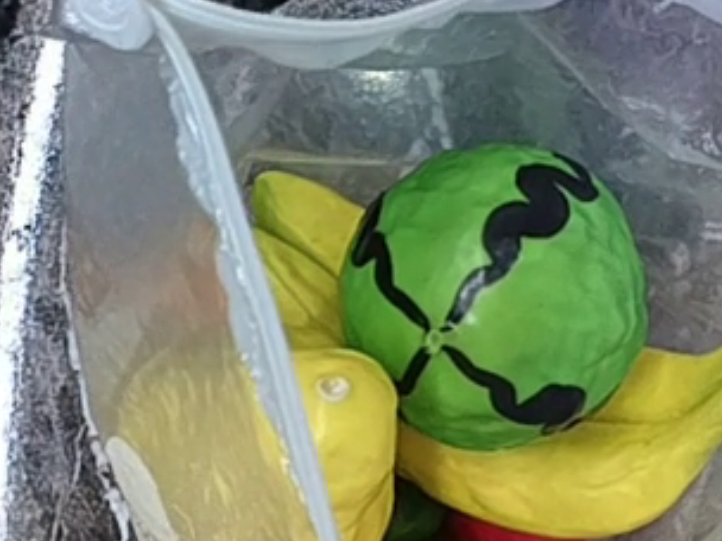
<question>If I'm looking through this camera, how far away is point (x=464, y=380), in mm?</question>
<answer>182 millimeters</answer>
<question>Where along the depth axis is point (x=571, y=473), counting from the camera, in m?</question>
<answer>0.215 meters</answer>
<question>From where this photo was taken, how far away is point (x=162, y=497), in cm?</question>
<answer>17.8 centimeters</answer>
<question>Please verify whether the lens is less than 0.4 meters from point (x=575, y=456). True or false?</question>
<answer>true</answer>
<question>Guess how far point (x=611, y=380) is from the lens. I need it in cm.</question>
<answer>18.9 centimeters</answer>
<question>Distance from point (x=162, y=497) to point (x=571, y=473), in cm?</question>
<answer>10.9 centimeters</answer>
